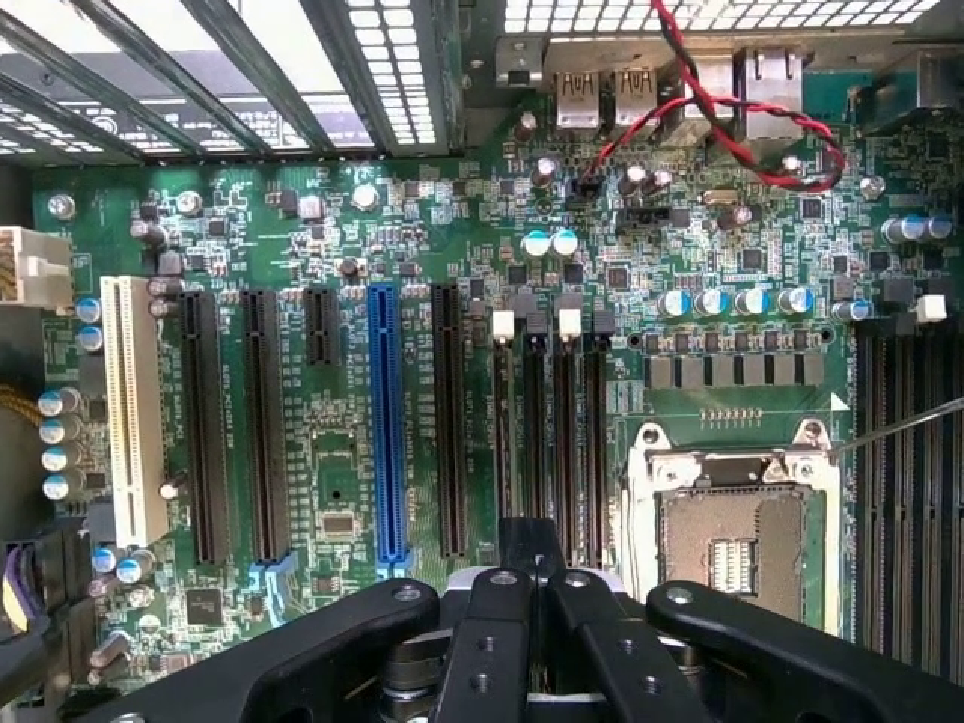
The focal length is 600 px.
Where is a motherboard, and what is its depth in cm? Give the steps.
Location: (339, 365)
Edges: (52, 411), (857, 354)
Span in pixels = sqrt((857 - 52)^2 + (411 - 354)^2) = 807 px
Real span: about 26.9 cm
Distance from the camera = focal length * real span / span in pixels = 600 * 26.9 / 807 = 20.0 cm
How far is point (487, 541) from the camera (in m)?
0.203
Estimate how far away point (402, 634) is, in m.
0.099
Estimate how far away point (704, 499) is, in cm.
20.2
